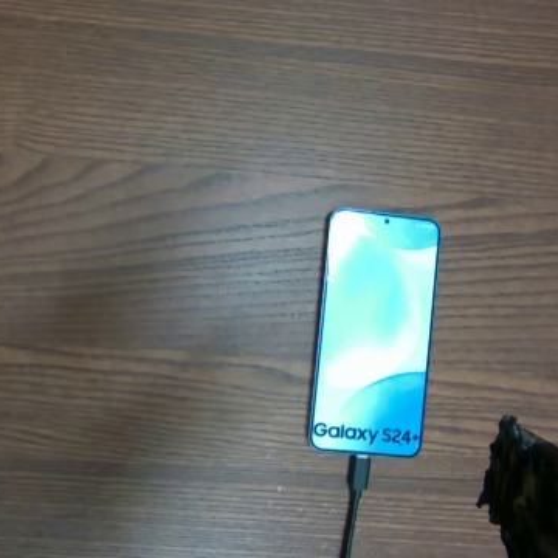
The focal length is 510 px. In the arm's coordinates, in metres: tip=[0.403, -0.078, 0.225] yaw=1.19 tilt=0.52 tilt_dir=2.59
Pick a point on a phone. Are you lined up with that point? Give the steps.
Phone: pixel (382, 245)
Going straight down, the gripper lands at: (180, 351)
Error right in the image ≈ 0.131 m
Error up in the image ≈ 0.069 m
Image right, in the arm's axes = (cos(yaw), sin(yaw)) = (cos(1.19), sin(1.19)) = (0.372, 0.928)
Image up, in the arm's axes = (-sin(yaw), cos(yaw)) = (-0.928, 0.372)
Move = error right * image right + error up * image up = 0.131 * (0.372, 0.928) + 0.069 * (-0.928, 0.372) = (-0.015, 0.147) m
Goal = tip + move = (0.403, -0.078) + (-0.015, 0.147) = (0.388, 0.069) m
Distance to move = sqrt((-0.015)^2 + 0.147^2) = 0.148 m
Lined up (within 0.02 m)? 0.148 >= 0.02, so no
